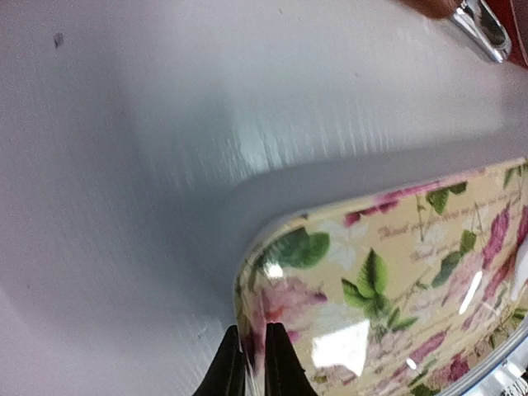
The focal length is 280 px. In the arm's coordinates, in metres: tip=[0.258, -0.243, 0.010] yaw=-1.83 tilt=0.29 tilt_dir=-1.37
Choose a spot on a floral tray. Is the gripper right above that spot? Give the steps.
Floral tray: at (385, 286)
Spot straight below the gripper: (253, 323)
Error right in the picture ≈ 0.060 m
Error up in the picture ≈ 0.004 m
Picture right, in the arm's axes = (cos(yaw), sin(yaw)) = (cos(-1.83), sin(-1.83)) = (-0.256, -0.967)
Picture up, in the arm's axes = (-sin(yaw), cos(yaw)) = (0.967, -0.256)
Move = error right × picture right + error up × picture up = 0.060 × (-0.256, -0.967) + 0.004 × (0.967, -0.256) = (-0.011, -0.059) m
New position = tip + move = (0.258, -0.243) + (-0.011, -0.059) = (0.247, -0.302) m
Length of the move = √((-0.011)² + (-0.059)²) = 0.060 m
Lined up (within 0.02 m)? 0.060 ≥ 0.02, so no
